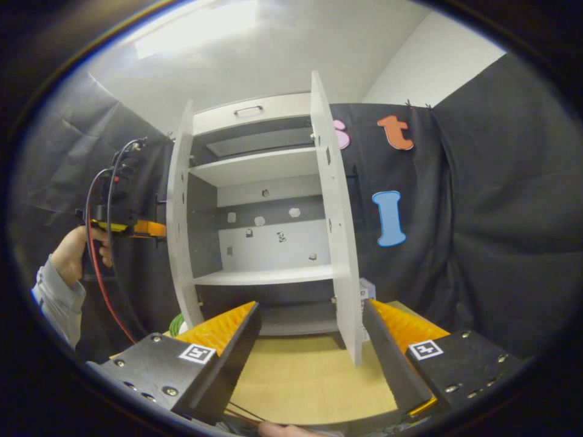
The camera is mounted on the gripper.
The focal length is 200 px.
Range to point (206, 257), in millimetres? 724 millimetres
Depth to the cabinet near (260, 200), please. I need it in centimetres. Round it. 91 centimetres
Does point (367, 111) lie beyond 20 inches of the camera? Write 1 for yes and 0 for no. 1
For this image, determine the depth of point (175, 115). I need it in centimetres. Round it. 153 centimetres
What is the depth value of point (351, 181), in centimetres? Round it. 92 centimetres
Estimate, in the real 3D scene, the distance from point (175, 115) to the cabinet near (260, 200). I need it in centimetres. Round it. 173 centimetres
